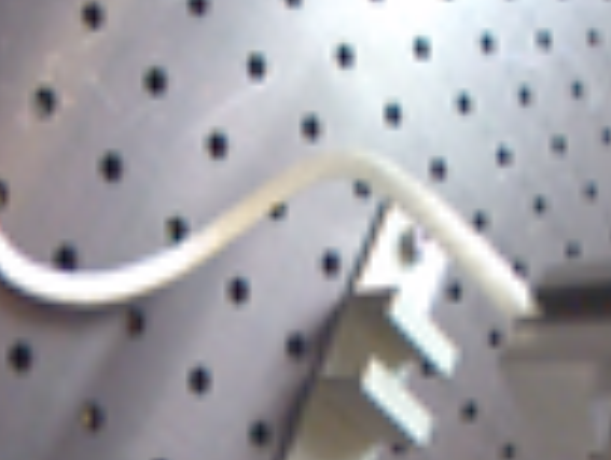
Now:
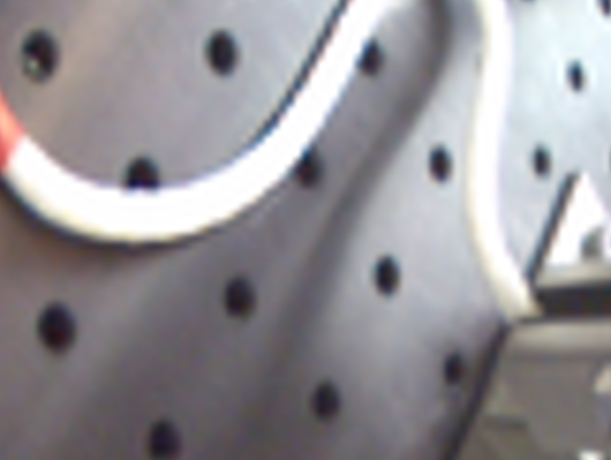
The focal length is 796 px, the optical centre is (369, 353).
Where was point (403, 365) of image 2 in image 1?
[255, 349]
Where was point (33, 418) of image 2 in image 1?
[11, 412]
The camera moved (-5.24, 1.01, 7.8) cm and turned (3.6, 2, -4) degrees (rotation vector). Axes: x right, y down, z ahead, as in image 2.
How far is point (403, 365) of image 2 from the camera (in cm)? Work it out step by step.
Match in image 1: (255, 349)
Lens distortion: small
Without the rotation = (255, 349) rotated by (-3.6, -2, 4) degrees = (225, 390)
Shift in x = 225 - 403 = -178 px
Pixels from centre = 225 - 369 = -144 px
Depth = (focal length × move right - pixels from centre × move ahead) / shift = (796 × (-5.24) - (-144) × 7.8) / (-178) = (-4171.04 - (-1123.2)) / (-178) = -3047.84 / (-178) = 17.1 cm
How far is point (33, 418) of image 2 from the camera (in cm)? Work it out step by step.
Match in image 1: (11, 412)
Lens distortion: too large to triangulate
Estimated depth ≈ 12.4 cm
